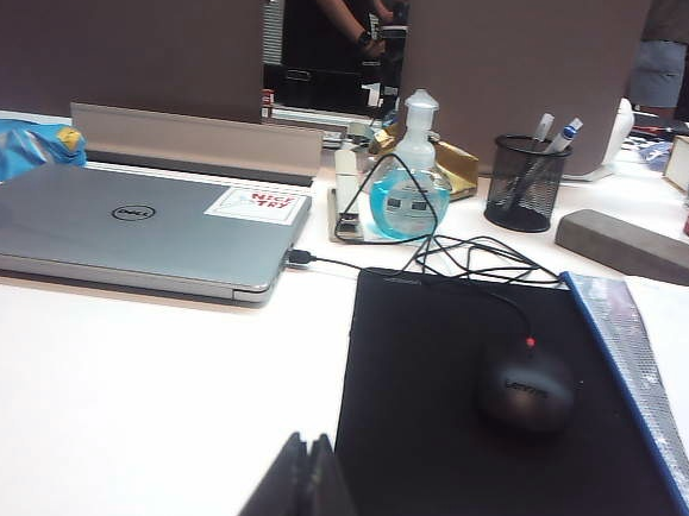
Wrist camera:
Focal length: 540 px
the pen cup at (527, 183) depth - 65 centimeters
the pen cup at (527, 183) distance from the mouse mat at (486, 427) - 39 centimeters
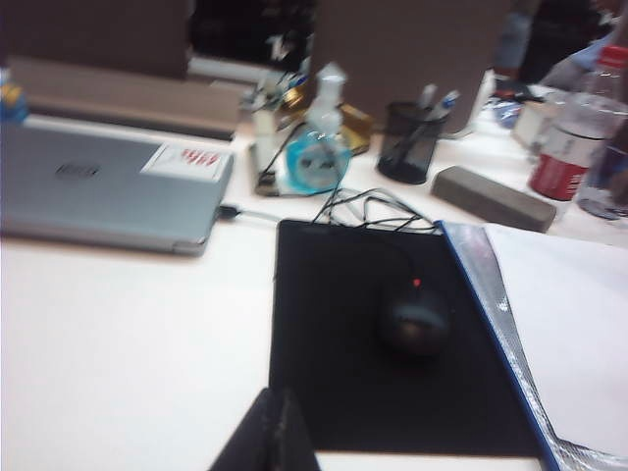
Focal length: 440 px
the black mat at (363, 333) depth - 39 centimeters
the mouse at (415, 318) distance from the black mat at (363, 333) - 5 centimeters
